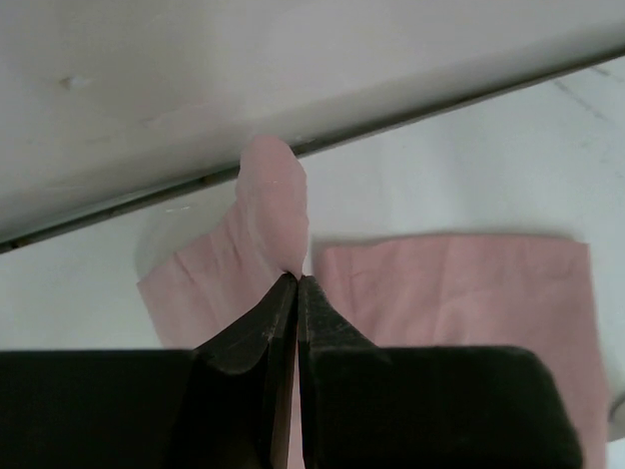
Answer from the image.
**Question:** If you measured straight from point (538, 79) to point (239, 237) with a ruler, what would you get?
a. 196mm b. 287mm c. 419mm
**Answer:** b

**Question:** i need the depth for point (71, 315)
a. 1212mm b. 319mm c. 498mm d. 777mm
**Answer:** b

**Question:** What distance is point (538, 79) from the camera at?
a. 334mm b. 531mm c. 211mm d. 843mm
**Answer:** a

**Question:** How far does the camera sit from point (524, 192)?
a. 196mm b. 327mm
**Answer:** b

**Question:** Does point (426, 172) fall at a range of less than 800mm from the camera?
a. Yes b. No
**Answer:** a

**Question:** Could you work out the distance between point (171, 177) and point (71, 315)?
a. 140mm b. 237mm c. 402mm
**Answer:** a

**Question:** From the camera, how far is point (171, 177)?
a. 321mm b. 147mm
**Answer:** a

